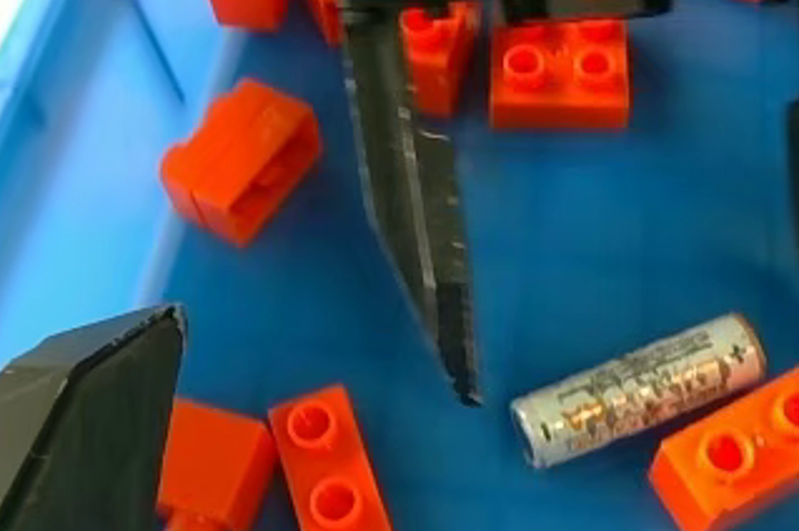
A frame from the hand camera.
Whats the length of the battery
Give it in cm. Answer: Around 4.6 cm.
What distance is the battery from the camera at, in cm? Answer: Around 17.9 cm.
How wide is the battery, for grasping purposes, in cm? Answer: Around 1.3 cm.
